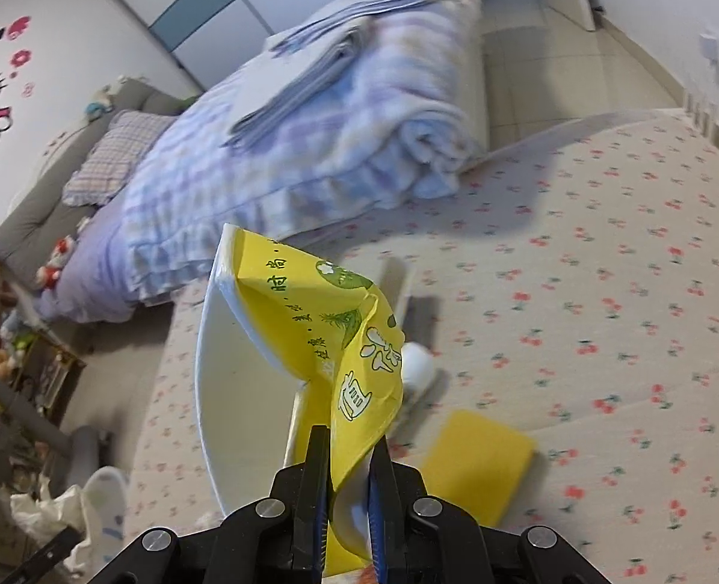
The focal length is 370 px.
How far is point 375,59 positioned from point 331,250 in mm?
223

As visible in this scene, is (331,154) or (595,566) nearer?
(595,566)

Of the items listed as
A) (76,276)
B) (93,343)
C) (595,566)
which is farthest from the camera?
(93,343)

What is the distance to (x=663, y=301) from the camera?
8.35 inches

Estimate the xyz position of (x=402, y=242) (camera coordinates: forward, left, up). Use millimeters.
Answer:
(382, -45, 52)

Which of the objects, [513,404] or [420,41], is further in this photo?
[420,41]

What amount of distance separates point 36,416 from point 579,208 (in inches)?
54.71

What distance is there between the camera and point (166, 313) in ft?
4.078

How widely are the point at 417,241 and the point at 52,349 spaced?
75.56 inches

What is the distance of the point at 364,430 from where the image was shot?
0.086 meters

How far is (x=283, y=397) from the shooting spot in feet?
0.385

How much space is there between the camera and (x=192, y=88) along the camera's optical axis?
2316 millimetres

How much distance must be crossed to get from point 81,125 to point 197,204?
6.661 ft

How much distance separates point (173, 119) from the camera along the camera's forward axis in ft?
5.751

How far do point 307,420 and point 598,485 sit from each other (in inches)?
7.50

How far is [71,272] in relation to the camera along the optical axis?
1.049 m

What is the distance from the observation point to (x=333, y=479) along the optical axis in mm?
86

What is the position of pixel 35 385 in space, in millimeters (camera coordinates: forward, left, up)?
(1267, 1603, -394)

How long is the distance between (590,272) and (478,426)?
16.0cm

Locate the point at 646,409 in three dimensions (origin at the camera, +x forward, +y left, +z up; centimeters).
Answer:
(18.0, -19.0, -6.9)

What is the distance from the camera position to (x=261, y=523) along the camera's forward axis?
0.209 ft

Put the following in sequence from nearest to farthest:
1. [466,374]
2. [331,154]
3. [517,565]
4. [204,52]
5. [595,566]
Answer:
[517,565] → [595,566] → [466,374] → [331,154] → [204,52]

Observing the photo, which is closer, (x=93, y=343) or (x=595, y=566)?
(x=595, y=566)
